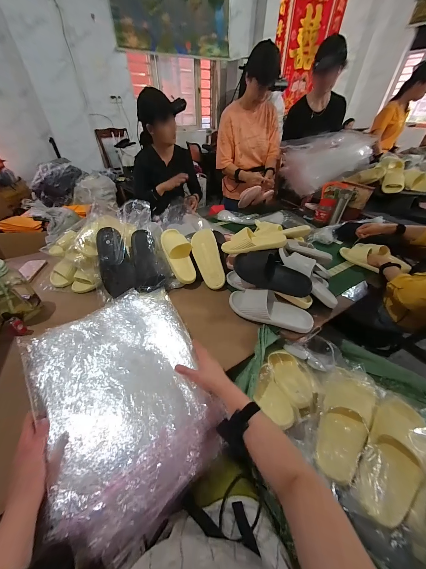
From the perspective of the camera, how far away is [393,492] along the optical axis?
42.7 cm

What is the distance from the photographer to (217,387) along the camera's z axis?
1.514 ft

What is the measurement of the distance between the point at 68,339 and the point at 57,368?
0.07 meters

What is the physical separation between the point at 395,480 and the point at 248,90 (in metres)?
1.77

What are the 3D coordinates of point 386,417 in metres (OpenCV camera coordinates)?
(0.431, 0.330, 0.503)

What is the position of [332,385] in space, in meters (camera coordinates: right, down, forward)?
(0.358, 0.301, 0.605)

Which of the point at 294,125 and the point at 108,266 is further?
the point at 294,125

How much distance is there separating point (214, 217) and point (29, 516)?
1.33 m

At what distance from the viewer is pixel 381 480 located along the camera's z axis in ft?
1.34

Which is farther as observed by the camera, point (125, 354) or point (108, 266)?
point (108, 266)

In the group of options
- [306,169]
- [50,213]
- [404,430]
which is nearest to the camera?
[404,430]

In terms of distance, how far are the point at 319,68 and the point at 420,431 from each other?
1.95 metres

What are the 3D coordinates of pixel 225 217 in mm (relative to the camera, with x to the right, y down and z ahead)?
(86, -443, 1349)

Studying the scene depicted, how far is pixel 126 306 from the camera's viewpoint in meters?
0.64

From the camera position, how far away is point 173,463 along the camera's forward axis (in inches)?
15.70

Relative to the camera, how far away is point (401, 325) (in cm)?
92.2

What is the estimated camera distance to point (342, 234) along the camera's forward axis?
1.31m

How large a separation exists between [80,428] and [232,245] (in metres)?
0.70

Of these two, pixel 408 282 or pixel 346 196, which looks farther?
pixel 346 196

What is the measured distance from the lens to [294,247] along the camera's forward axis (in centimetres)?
84.7

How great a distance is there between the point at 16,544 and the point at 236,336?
55.4cm

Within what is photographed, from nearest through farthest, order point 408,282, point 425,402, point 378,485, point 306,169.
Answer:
point 378,485, point 425,402, point 408,282, point 306,169

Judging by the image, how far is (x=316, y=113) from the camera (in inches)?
60.09
